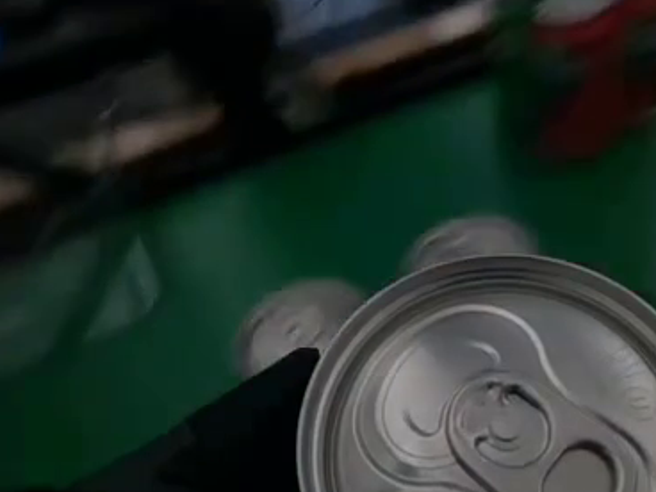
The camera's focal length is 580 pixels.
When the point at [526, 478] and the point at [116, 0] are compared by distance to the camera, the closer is the point at [526, 478].
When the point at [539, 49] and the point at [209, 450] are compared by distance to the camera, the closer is the point at [209, 450].
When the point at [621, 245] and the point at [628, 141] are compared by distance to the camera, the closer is the point at [621, 245].
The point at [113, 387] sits 41.0 cm from the camera.
